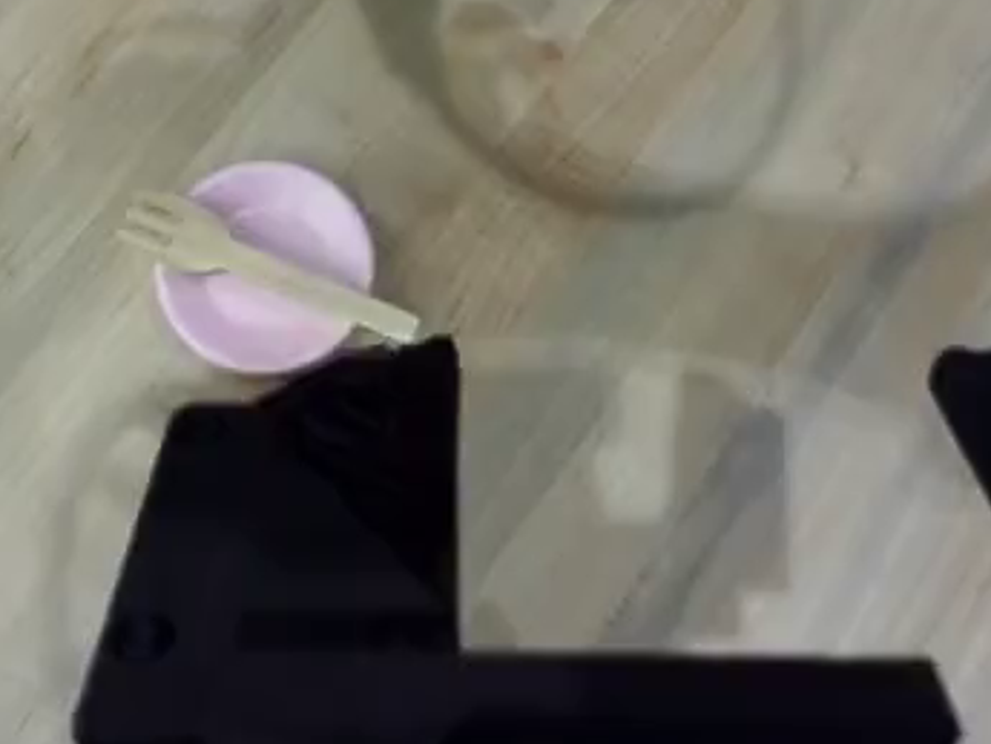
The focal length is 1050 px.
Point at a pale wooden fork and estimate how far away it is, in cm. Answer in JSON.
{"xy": [173, 228], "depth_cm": 37.9}
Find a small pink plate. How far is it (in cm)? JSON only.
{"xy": [282, 205], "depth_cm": 39.2}
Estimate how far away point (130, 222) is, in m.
0.39
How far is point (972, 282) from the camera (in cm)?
41.7
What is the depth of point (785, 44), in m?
0.43
